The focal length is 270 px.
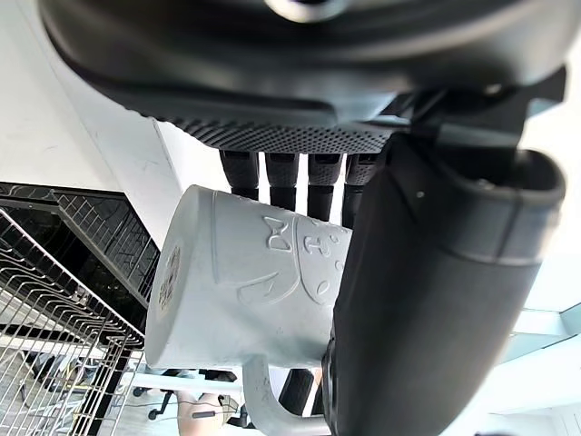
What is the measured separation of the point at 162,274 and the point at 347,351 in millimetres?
77

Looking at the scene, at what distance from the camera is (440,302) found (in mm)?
50

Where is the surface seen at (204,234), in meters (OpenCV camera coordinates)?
(-0.031, 0.001, 0.083)

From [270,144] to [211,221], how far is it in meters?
0.031

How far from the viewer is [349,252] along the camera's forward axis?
0.222ft

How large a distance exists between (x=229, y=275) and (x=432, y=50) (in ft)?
0.241

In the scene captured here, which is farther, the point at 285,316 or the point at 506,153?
the point at 285,316

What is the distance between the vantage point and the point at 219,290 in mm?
82

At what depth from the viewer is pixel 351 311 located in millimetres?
64

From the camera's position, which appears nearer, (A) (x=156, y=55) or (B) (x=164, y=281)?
(A) (x=156, y=55)

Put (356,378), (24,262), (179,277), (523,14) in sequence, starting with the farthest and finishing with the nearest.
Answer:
(24,262), (179,277), (356,378), (523,14)

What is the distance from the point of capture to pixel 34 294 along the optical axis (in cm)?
43.4

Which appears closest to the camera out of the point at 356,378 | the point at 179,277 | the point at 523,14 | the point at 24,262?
the point at 523,14

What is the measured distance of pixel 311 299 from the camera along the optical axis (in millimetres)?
94

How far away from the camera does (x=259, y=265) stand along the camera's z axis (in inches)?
3.52

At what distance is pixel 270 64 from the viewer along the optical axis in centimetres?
4.4

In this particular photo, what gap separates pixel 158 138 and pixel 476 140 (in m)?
0.154

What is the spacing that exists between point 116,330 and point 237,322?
66.0 cm

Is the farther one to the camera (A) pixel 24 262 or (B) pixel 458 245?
(A) pixel 24 262

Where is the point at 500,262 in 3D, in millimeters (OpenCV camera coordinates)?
(34, 5, 46)

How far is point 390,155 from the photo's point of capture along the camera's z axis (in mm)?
52

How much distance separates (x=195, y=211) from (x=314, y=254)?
0.045 metres

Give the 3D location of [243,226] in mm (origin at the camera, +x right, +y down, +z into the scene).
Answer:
(-20, -1, 92)
